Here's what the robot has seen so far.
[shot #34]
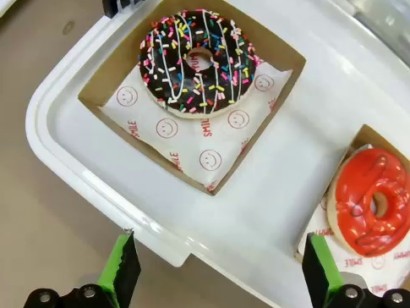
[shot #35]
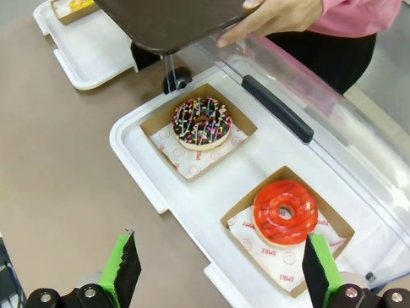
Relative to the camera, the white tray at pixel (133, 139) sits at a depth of 497 mm.
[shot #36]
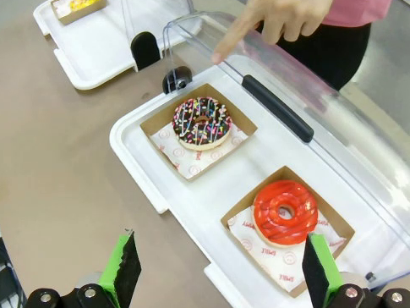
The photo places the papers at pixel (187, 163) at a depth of 476 mm.
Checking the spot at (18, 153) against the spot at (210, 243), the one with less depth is the spot at (210, 243).
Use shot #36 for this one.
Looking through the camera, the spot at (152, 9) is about 531 mm away.
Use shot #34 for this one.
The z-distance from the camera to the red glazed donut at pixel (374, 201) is 237 mm.
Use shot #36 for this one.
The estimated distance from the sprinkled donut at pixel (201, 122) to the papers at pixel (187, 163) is 68 mm.
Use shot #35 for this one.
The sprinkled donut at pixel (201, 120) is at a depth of 478 mm.
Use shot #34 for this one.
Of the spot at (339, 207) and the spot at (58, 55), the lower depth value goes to the spot at (339, 207).
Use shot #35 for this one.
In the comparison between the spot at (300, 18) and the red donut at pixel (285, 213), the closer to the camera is the spot at (300, 18).
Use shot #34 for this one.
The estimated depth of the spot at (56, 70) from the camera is 228 mm.
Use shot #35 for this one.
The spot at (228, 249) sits 407 mm from the camera.
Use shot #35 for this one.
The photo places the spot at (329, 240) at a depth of 398 mm.
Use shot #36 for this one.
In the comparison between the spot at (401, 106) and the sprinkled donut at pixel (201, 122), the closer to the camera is the sprinkled donut at pixel (201, 122).
